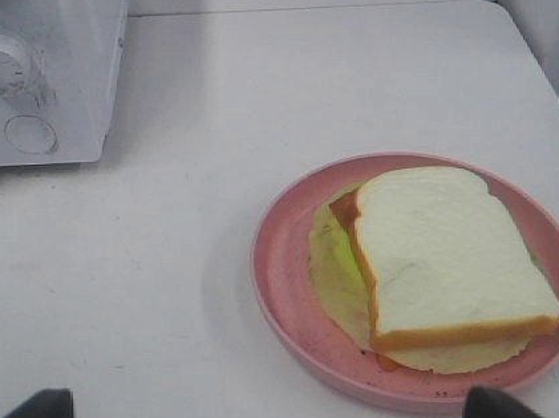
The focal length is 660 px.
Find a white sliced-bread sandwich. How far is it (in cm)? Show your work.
Position in the image: (452, 276)
Opposite edges: (366, 282), (521, 237)
Size in pixels = √((521 − 366)² + (282 − 237)²) = 161 px
Actual size ≈ 10.4 cm
Depth = focal length × actual size / size in pixels = 660 × 10.4 / 161 = 42.6 cm
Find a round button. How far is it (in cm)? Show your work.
Position in the image: (31, 133)
Opposite edges: (5, 134), (55, 134)
Size in pixels = 55 − 5 = 50 px
Actual size ≈ 3.5 cm
Depth = focal length × actual size / size in pixels = 660 × 3.5 / 50 = 46.2 cm
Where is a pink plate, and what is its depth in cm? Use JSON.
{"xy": [323, 348], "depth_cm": 41.8}
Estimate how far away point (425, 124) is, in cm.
57.3
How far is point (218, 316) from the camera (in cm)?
44.3
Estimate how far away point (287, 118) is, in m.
0.58
